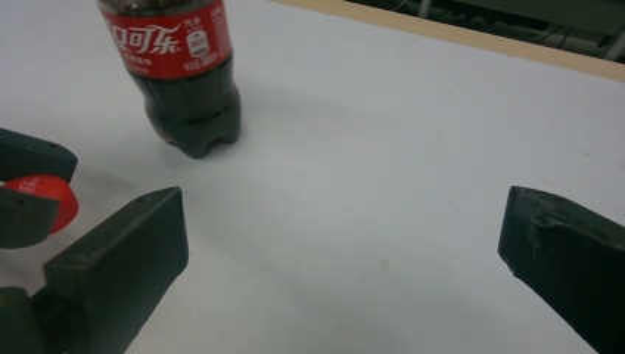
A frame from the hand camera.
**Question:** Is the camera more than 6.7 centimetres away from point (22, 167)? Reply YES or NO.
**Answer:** YES

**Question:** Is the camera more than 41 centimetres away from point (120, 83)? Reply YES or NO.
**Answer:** NO

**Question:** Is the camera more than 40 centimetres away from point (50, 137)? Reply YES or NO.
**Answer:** NO

